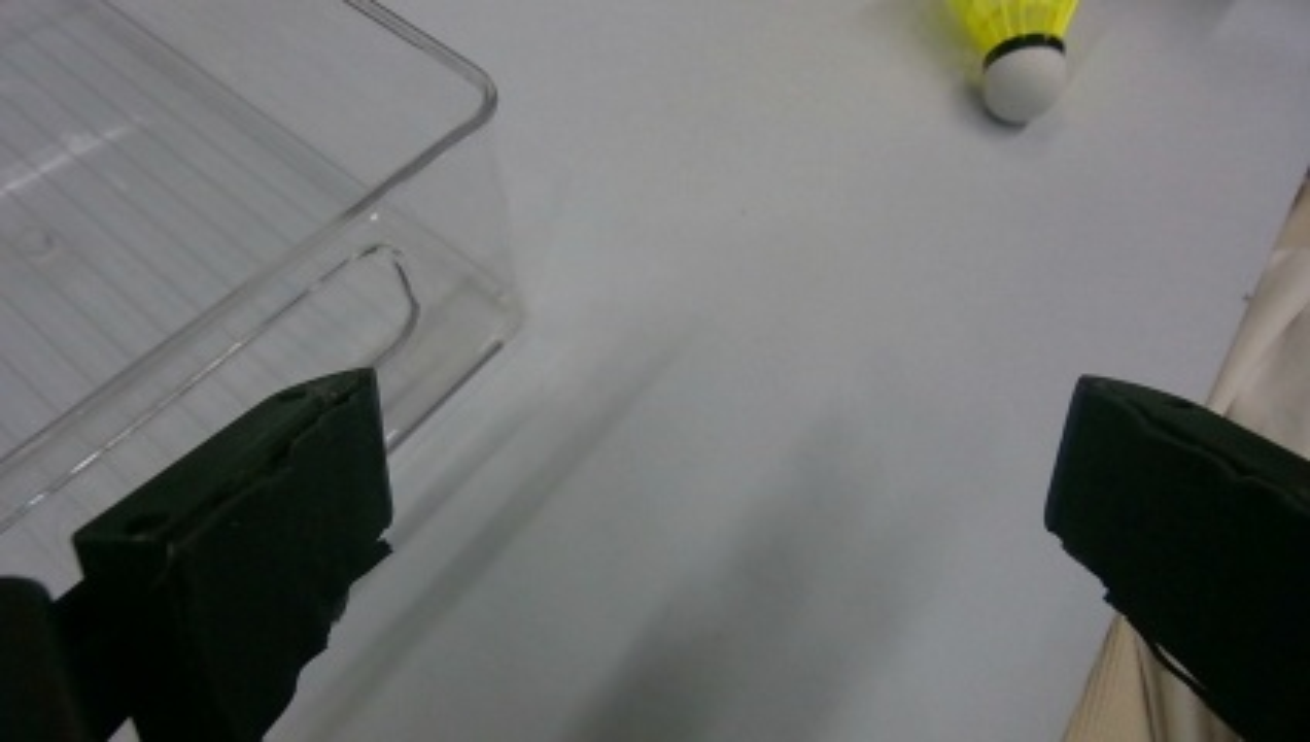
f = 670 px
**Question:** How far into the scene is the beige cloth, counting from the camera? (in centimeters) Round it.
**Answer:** 24 centimeters

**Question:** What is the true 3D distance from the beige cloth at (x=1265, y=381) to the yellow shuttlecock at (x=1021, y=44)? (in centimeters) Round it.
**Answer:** 15 centimeters

